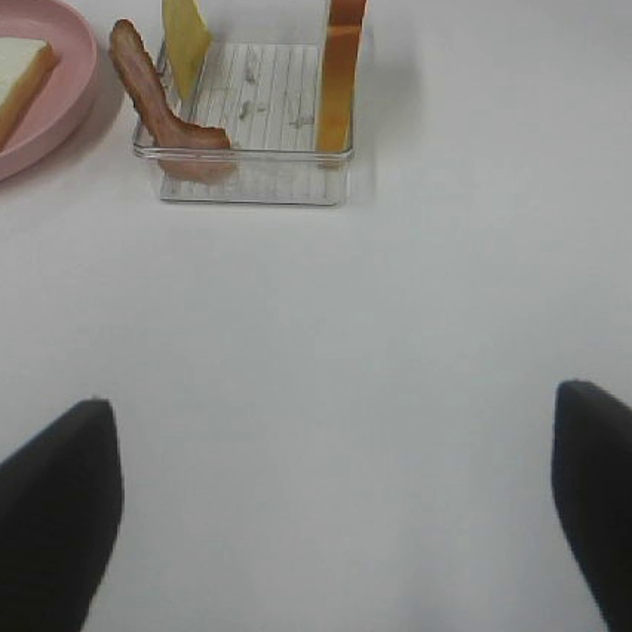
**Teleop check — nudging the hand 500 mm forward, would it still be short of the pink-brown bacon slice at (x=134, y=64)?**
no

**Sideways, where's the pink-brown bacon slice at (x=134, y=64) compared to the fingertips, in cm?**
left by 10.6 cm

